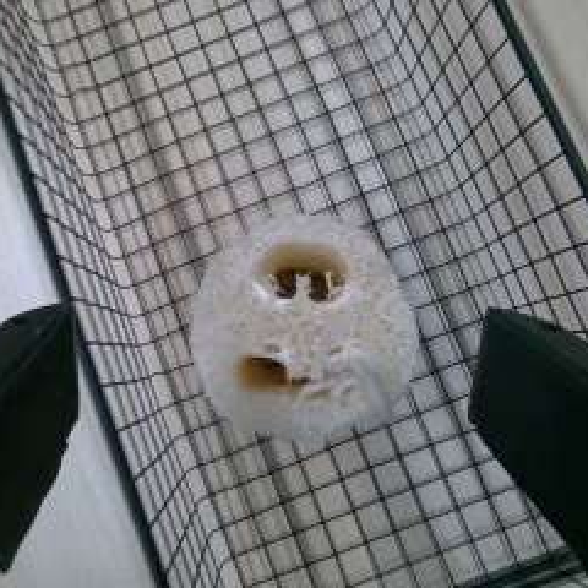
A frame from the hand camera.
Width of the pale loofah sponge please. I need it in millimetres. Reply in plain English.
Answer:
58 millimeters wide.
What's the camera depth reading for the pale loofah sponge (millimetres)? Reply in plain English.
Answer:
It's roughly 141 millimeters from the lens.
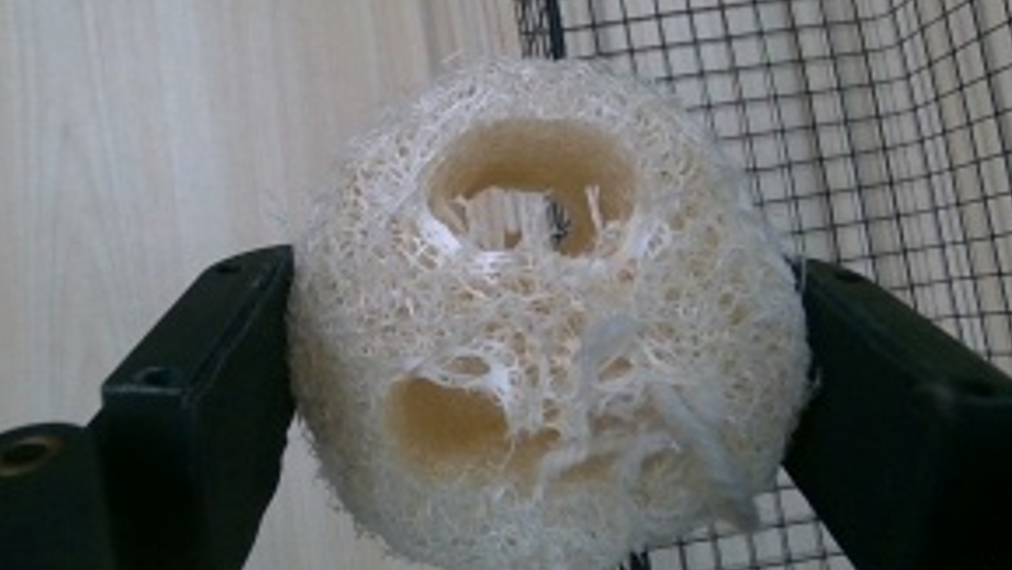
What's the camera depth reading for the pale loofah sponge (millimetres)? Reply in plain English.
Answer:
It's roughly 78 millimeters from the lens.
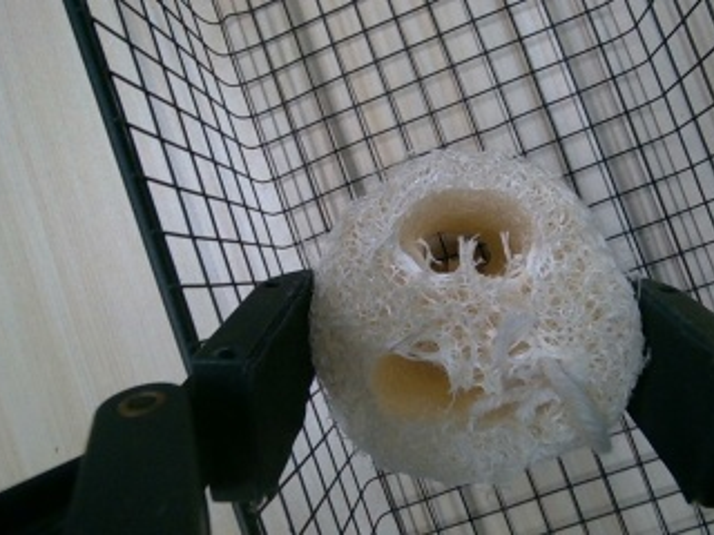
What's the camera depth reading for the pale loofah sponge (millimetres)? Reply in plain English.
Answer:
It's roughly 78 millimeters from the lens.
